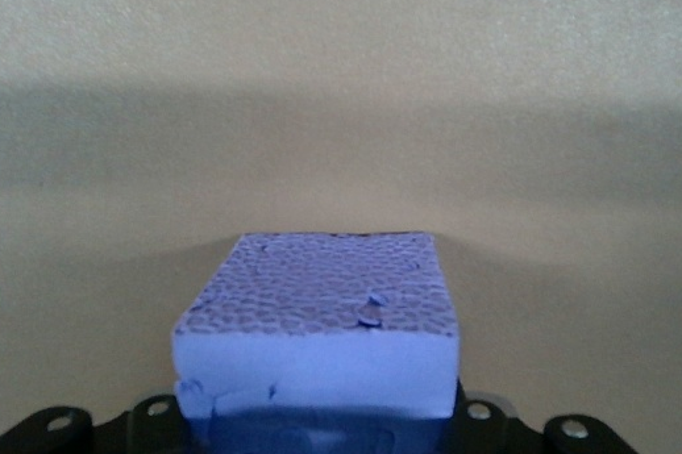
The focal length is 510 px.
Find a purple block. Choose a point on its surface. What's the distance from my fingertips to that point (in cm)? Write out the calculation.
Where the fingertips would meet: at (331, 378), depth ≈ 16.4 cm
Purple block: at (311, 319), depth ≈ 10.8 cm
Ahead = object depth − fingertip depth = 10.8 − 16.4 = -5.6 cm
Right of the fingertips ≈ -0.1 cm
Down from the fingertips ≈ -3.4 cm
Distance = √(ahead² + right² + down²) = √((-5.6)² + (-0.1)² + (-3.4)²) = 6.6 cm
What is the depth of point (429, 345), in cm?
10.4
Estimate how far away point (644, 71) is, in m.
0.150
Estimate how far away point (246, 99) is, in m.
0.149
